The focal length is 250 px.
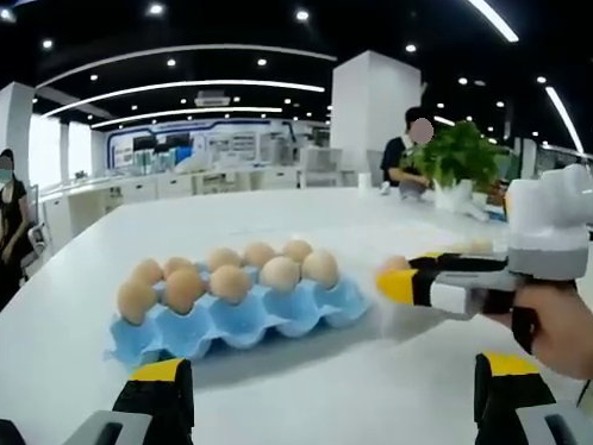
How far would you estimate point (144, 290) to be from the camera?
0.634 ft

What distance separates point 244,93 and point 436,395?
650.5cm

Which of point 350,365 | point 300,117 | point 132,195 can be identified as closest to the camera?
point 350,365

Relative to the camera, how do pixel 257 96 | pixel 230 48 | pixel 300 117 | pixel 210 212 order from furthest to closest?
pixel 300 117 → pixel 257 96 → pixel 230 48 → pixel 210 212

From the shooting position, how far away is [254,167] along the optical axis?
3.10m

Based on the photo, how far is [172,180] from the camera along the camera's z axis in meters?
2.46

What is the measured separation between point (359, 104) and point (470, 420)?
3.90 meters

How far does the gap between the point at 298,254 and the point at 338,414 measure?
7.60 inches

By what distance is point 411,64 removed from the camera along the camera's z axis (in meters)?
3.29

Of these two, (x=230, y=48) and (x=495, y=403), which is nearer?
(x=495, y=403)

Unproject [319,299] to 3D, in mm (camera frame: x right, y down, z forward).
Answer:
(21, 72, 228)

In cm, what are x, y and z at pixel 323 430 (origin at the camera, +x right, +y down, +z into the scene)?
(1.2, 13.0, 11.9)

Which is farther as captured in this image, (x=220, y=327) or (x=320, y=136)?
(x=320, y=136)

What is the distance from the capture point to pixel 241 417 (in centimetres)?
12.8

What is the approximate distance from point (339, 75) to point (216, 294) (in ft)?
14.76

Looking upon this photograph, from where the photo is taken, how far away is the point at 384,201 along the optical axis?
934 mm

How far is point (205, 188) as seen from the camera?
3.14m

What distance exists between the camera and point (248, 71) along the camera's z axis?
178.89 inches

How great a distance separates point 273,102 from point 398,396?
653.7 cm

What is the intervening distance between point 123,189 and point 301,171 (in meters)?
2.14

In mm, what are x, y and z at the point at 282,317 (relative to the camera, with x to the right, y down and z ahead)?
(-13, 81, 207)

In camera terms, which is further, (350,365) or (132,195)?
(132,195)

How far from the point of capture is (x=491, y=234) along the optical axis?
1.764 ft
